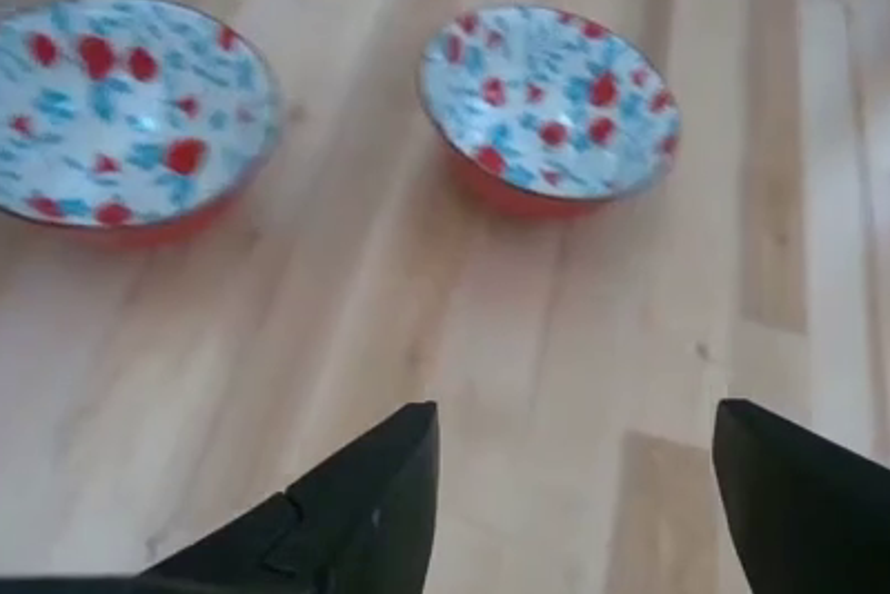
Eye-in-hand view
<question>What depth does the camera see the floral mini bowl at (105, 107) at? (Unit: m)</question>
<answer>The floral mini bowl at (105, 107) appears at a camera distance of 0.317 meters.</answer>
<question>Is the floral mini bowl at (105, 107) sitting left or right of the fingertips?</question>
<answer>Relative to my fingers, the floral mini bowl at (105, 107) is on my left.</answer>
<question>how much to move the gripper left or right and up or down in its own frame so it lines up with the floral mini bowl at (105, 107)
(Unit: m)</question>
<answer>The sideways and vertical offset from the gripper's axis to the floral mini bowl at (105, 107) is 0.194 meters left and 0.032 meters up.</answer>
